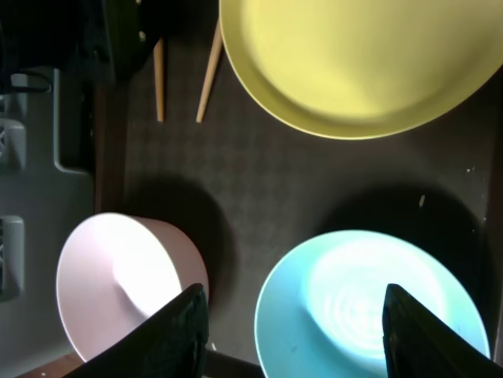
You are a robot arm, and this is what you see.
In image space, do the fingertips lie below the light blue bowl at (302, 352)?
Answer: No.
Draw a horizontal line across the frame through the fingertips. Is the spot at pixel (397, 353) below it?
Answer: Yes.
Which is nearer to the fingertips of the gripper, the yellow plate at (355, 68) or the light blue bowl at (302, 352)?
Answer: The closer one is the light blue bowl.
